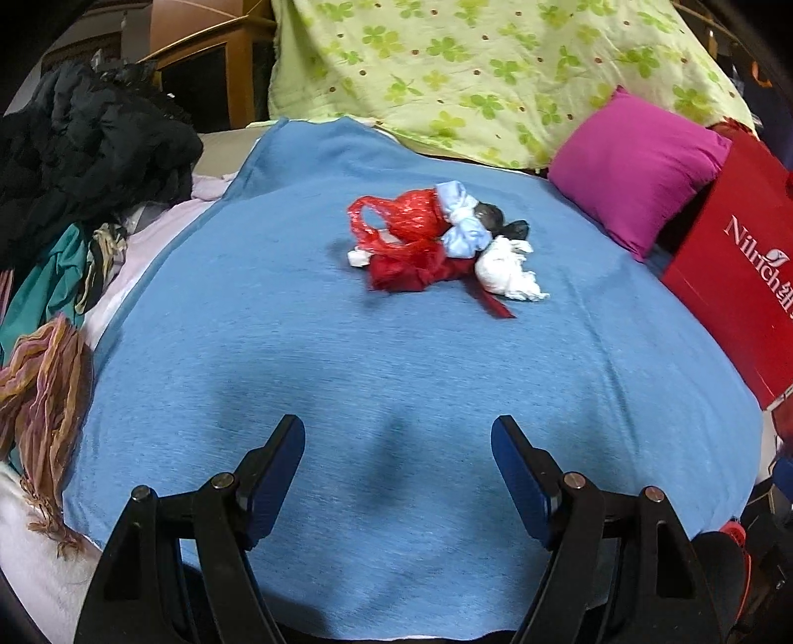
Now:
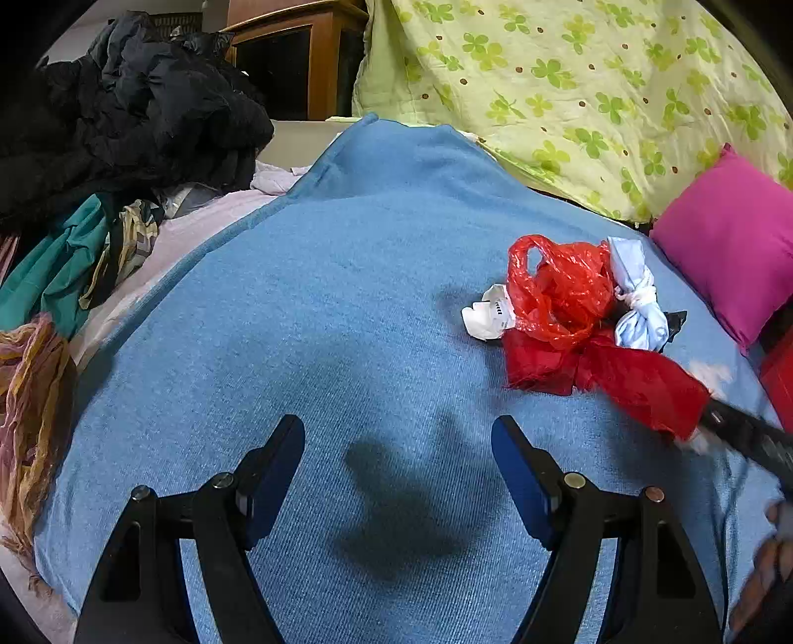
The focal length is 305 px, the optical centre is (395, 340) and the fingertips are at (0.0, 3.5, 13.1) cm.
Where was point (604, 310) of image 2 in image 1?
[432, 230]
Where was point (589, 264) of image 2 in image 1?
[412, 203]
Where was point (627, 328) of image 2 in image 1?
[447, 237]
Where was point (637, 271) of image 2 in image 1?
[452, 200]
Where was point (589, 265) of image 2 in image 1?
[411, 204]
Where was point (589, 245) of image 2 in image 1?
[417, 191]
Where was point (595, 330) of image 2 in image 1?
[430, 243]
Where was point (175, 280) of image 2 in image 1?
[147, 280]
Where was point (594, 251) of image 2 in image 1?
[422, 194]
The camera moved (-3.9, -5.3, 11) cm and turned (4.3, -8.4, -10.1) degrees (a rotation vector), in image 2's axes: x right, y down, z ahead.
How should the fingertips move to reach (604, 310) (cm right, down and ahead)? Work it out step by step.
In image 1: (432, 230)
Lens distortion: too large to triangulate
Depth ≈ 14.9 cm
Right of the camera ≈ 12.4 cm
Down from the camera ≈ -1.8 cm
Offset = (right, down, depth) − fingertips = (12.4, -1.8, 14.9) − (0.0, 3.5, 13.1) = (12.4, -5.3, 1.8) cm
Between the fingers? no
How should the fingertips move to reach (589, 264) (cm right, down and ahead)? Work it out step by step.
In image 1: (412, 203)
Lens distortion: too large to triangulate
Depth ≈ 15.5 cm
Right of the camera ≈ 11.8 cm
Down from the camera ≈ -4.7 cm
Offset = (right, down, depth) − fingertips = (11.8, -4.7, 15.5) − (0.0, 3.5, 13.1) = (11.8, -8.2, 2.4) cm
Between the fingers? no
